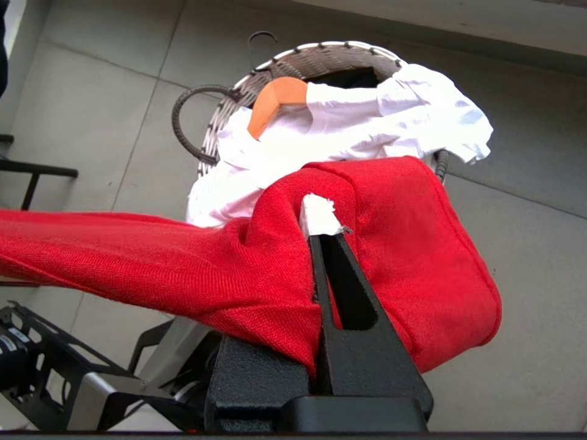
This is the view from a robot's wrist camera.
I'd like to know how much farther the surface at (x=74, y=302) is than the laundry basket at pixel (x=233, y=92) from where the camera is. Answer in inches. 22.7 inches
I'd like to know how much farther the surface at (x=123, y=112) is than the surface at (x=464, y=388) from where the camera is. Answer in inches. 15.0 inches
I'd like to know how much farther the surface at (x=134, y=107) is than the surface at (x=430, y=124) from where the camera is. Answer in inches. 26.6 inches
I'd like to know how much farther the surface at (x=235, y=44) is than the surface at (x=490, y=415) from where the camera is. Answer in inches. 10.1 inches
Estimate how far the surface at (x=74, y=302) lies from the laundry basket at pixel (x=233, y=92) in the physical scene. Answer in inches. 38.5 inches
